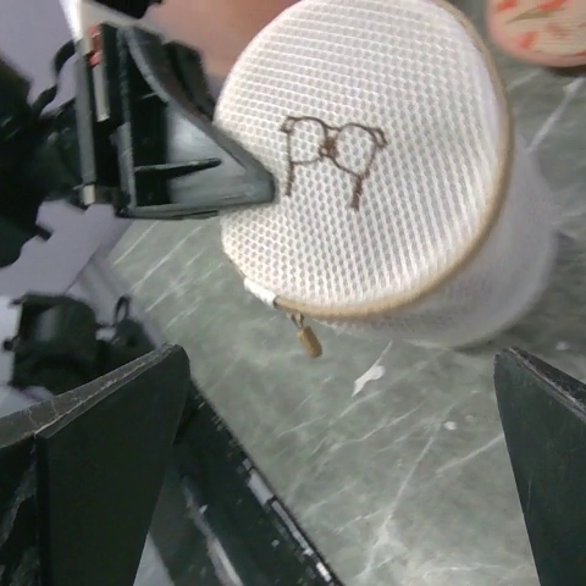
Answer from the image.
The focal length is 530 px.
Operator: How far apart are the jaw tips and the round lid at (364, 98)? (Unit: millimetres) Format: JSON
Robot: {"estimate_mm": 137}
